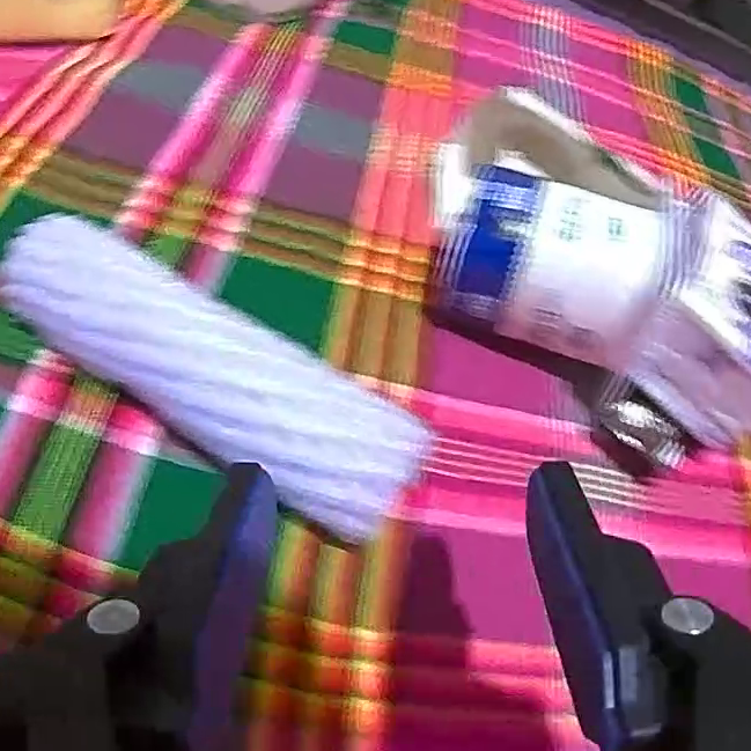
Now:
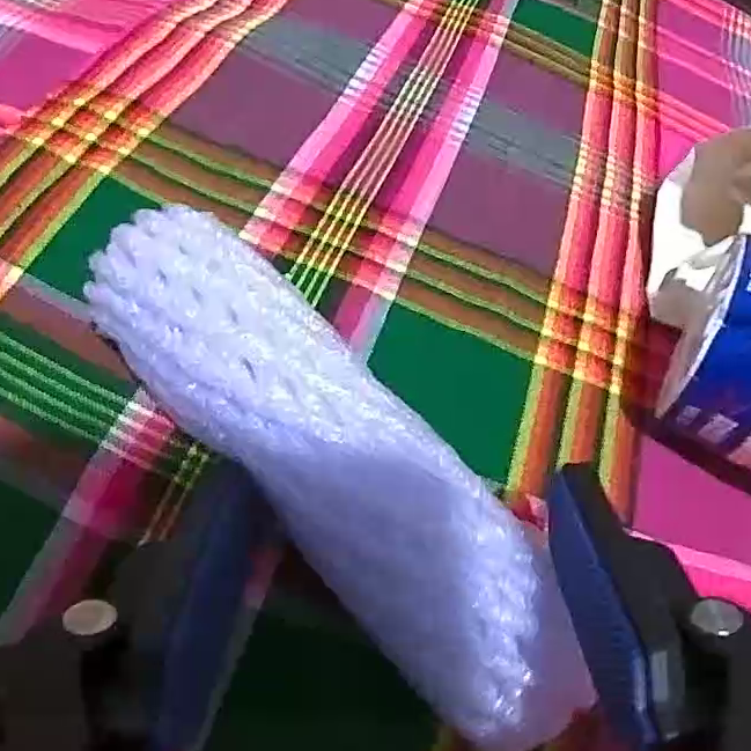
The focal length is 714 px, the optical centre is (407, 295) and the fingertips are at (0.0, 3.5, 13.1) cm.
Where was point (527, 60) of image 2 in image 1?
[336, 69]
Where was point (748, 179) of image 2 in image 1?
[509, 132]
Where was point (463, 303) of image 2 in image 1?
[289, 249]
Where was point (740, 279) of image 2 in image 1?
[486, 195]
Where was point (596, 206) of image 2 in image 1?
[393, 171]
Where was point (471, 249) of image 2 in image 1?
[295, 212]
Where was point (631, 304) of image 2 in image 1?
[422, 237]
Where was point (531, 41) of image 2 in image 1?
[344, 52]
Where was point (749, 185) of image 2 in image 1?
[514, 137]
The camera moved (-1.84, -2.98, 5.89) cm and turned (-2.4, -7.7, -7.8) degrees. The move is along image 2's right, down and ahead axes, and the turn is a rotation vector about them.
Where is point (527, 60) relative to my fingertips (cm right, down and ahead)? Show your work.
Same point in image 1: (336, 69)
Lens distortion: too large to triangulate
Estimated depth ≈ 25.5 cm
Right of the camera ≈ 4.5 cm
Down from the camera ≈ -8.8 cm
From the fingertips = (right, down, depth) - fingertips = (4.5, -8.8, 25.5) - (0.0, 3.5, 13.1) = (4.5, -12.3, 12.4) cm
Between the fingers? no
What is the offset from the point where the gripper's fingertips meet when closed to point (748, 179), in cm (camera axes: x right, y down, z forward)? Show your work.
Same point in image 1: (509, 132)
Lens distortion: too large to triangulate
Estimated depth ≈ 18.0 cm
Right of the camera ≈ 9.5 cm
Down from the camera ≈ -3.2 cm
From the fingertips = (right, down, depth) - fingertips = (9.5, -3.2, 18.0) - (0.0, 3.5, 13.1) = (9.5, -6.7, 4.9) cm
Between the fingers? no
